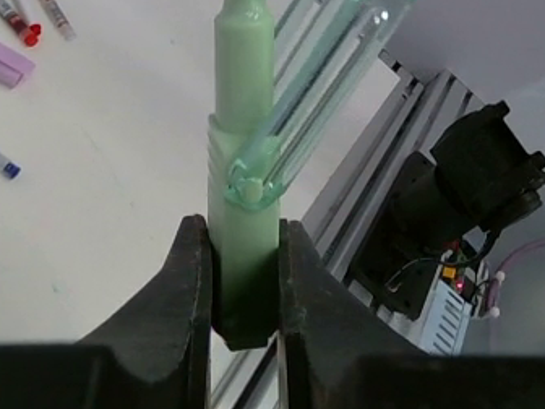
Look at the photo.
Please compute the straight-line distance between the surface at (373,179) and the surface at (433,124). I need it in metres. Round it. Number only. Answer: 0.15
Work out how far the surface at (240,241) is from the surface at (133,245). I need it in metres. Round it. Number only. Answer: 0.32
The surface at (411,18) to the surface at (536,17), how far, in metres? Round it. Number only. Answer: 0.15
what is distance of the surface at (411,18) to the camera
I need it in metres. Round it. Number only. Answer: 0.80
